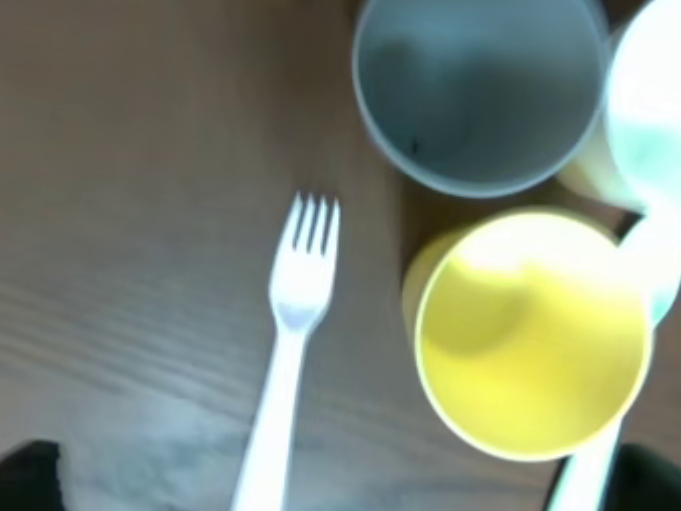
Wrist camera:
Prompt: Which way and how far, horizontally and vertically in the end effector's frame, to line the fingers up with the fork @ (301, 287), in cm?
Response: 1.0 cm to the left and 6.5 cm down

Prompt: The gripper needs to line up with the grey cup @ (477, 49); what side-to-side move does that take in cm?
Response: 6.1 cm to the right

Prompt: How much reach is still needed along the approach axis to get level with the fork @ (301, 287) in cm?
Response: 16.9 cm

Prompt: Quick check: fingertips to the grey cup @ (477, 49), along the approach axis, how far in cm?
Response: 19.6 cm

